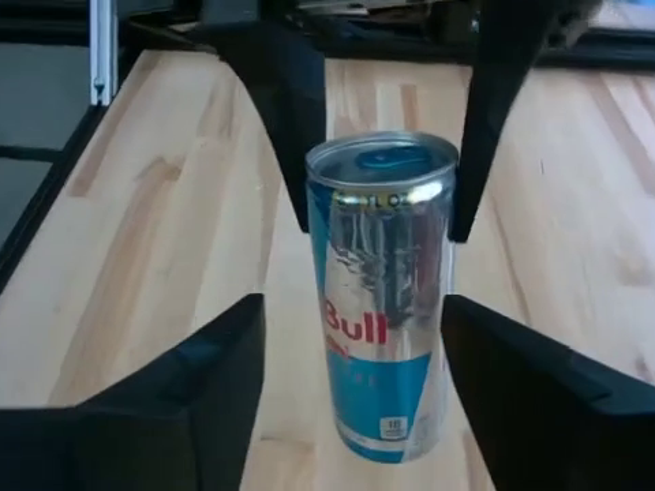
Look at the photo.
Prompt: How deep is the can at pixel (382, 314) relative to the fingertips, in the gripper's pointing direction? No need to be exact. Answer in a sentence. If something is missing from the image, reply "NOT_FOUND".
Response: The approach depth from the fingertips to the can at pixel (382, 314) is about 3 centimetres.

